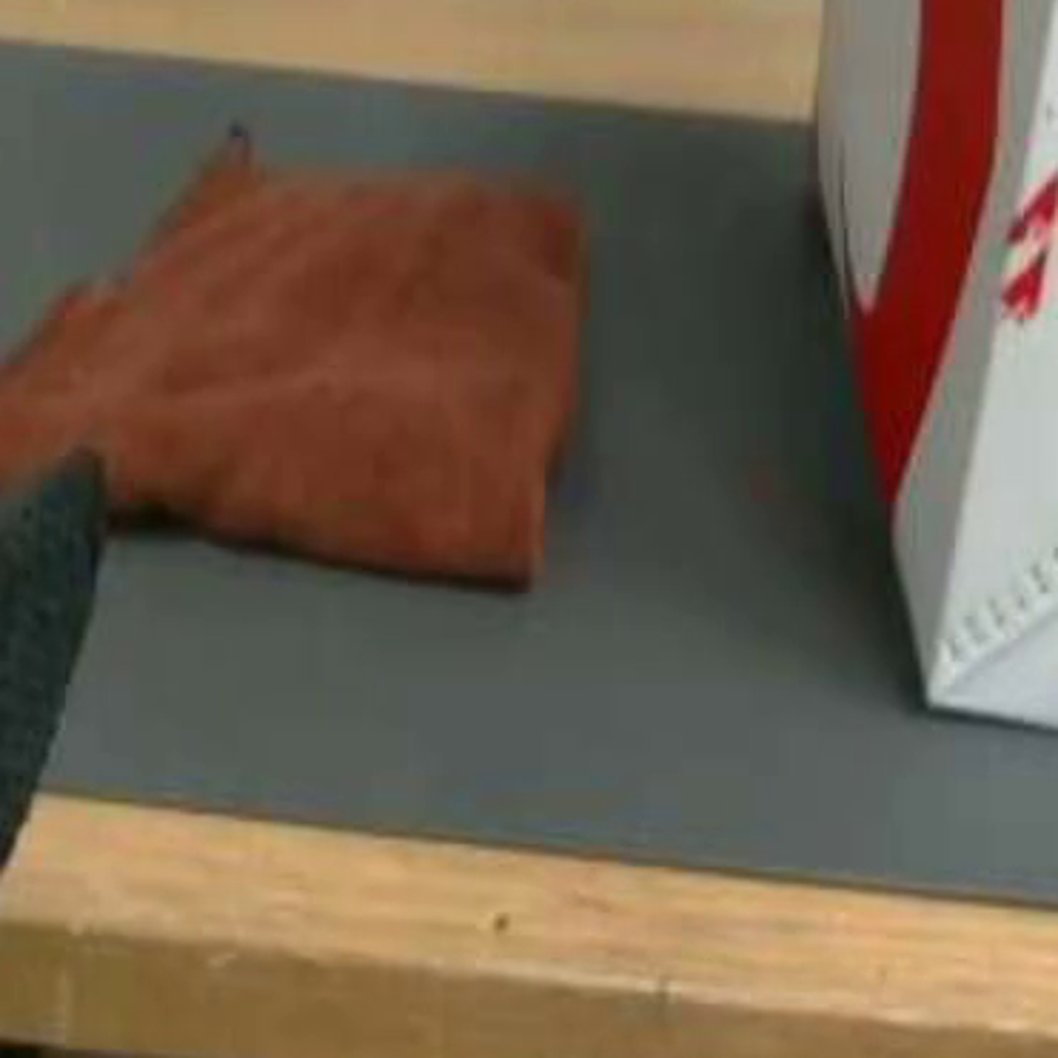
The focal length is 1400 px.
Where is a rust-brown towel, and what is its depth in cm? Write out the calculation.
Position in the image: (332, 366)
Endpoints: (54, 306), (574, 400)
Size in pixels = √((574 - 54)² + (400 - 306)²) = 528 px
Physical size ≈ 14.1 cm
Distance = focal length × physical size / size in pixels = 1400 × 14.1 / 528 = 37.4 cm
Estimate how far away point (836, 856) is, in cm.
25.2
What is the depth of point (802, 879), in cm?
24.7
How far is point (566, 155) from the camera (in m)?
0.567
